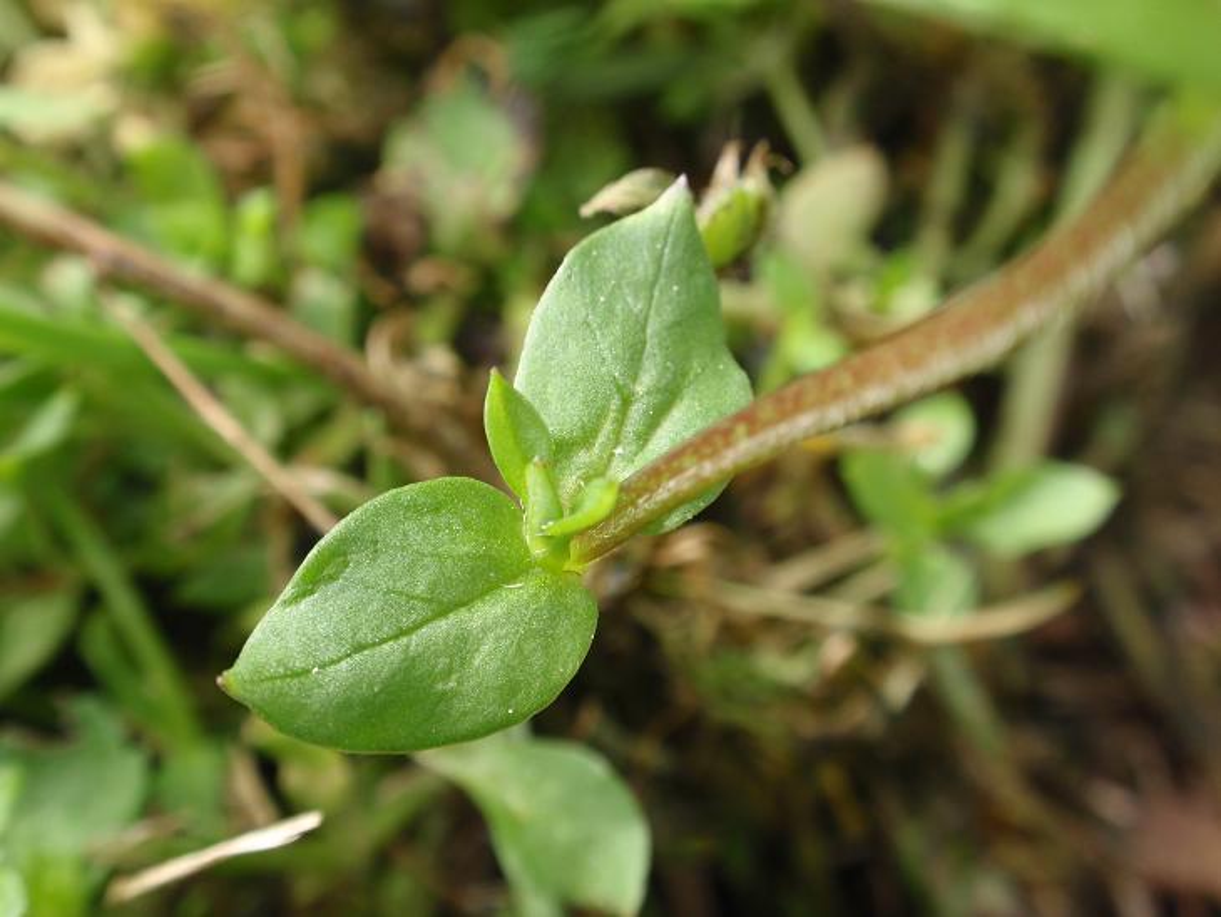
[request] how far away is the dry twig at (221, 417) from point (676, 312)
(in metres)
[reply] 0.025 metres
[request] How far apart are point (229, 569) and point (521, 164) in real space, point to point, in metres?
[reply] 0.026 metres
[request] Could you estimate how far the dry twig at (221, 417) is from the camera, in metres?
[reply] 0.074 metres
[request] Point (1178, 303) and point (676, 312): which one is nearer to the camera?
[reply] Point (676, 312)
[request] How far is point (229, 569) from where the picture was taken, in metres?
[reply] 0.081 metres
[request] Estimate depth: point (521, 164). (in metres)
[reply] 0.093 metres
